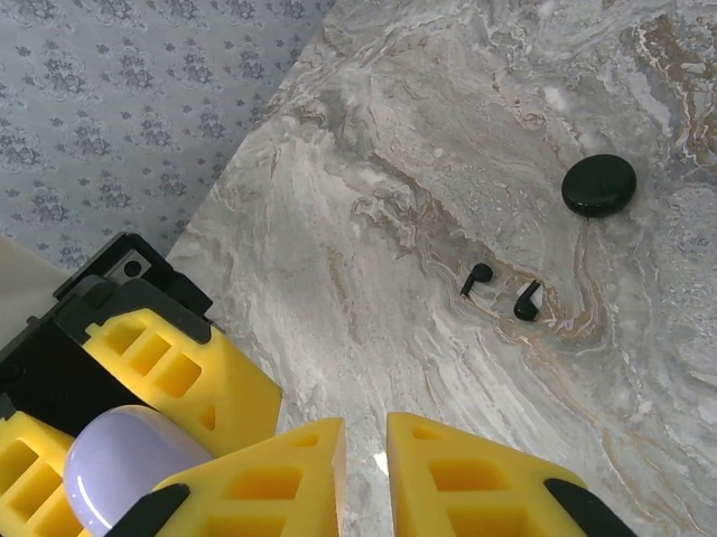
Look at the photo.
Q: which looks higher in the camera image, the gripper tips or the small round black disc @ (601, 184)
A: the small round black disc @ (601, 184)
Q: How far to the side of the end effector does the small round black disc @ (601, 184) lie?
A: right: 17.4cm
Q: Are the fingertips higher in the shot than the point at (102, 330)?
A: no
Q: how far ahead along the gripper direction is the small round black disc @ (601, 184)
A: about 24.0cm
